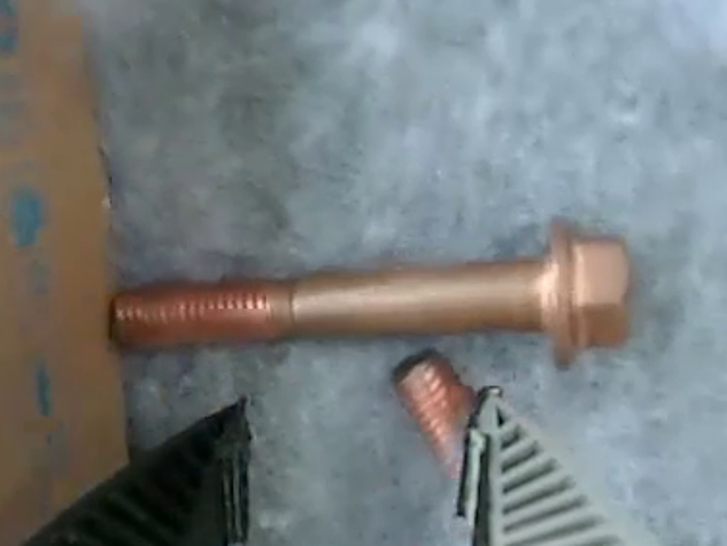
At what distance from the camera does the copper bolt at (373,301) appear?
12.3cm
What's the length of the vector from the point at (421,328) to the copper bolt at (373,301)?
0.8cm
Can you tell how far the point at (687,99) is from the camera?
11.7cm
